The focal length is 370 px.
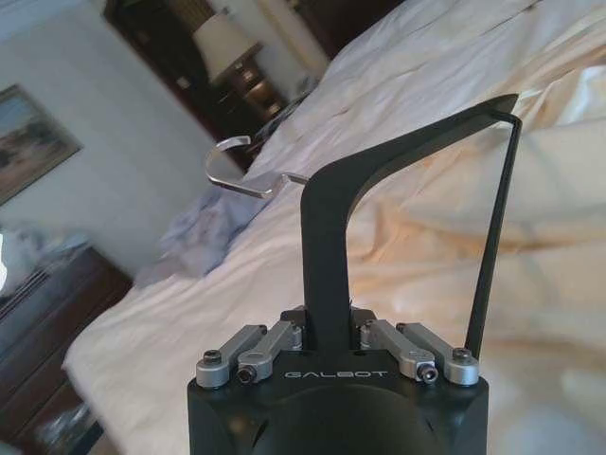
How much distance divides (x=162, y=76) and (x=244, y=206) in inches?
117.64

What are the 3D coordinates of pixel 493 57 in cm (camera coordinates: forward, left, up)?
(69.6, -35.5, 32.9)

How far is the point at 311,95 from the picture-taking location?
5.597 feet

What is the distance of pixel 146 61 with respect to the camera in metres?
3.328

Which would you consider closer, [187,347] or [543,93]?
[543,93]

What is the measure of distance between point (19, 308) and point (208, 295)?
7.191 feet

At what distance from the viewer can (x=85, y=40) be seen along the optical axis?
3143 millimetres

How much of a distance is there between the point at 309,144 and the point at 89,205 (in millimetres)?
2512

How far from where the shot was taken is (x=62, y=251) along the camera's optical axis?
2.420m

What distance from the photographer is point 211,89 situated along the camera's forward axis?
355.7 centimetres

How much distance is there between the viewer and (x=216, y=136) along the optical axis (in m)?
3.632

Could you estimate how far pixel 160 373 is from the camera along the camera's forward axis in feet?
1.962

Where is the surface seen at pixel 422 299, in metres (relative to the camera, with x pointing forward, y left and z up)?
(0.338, -0.107, -0.060)

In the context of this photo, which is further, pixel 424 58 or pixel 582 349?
pixel 424 58

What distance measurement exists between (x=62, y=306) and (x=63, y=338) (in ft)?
0.674

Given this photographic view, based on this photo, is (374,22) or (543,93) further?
(374,22)

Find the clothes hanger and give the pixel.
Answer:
(326, 204)

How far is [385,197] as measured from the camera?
550 millimetres

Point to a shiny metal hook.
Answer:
(240, 188)
